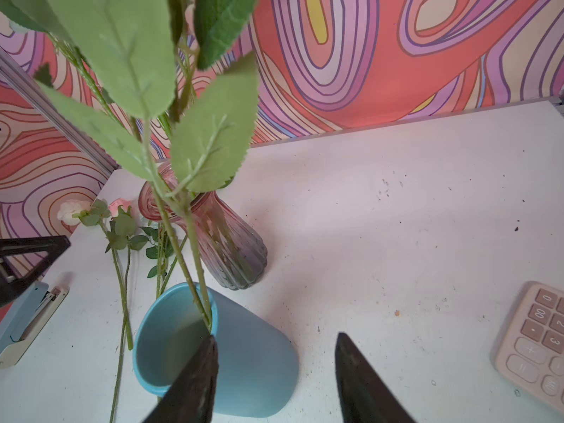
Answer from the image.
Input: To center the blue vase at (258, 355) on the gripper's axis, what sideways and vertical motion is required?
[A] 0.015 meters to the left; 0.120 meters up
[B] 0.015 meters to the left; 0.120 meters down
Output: B
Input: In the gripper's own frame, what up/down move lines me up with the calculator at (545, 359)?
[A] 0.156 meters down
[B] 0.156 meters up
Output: A
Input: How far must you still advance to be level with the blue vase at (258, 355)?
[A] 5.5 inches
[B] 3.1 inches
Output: B
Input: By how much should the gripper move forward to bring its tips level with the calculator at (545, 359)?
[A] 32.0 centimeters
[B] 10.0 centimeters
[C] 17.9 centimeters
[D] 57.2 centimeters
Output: B
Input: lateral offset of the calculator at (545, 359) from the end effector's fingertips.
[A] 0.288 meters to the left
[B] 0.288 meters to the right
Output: B
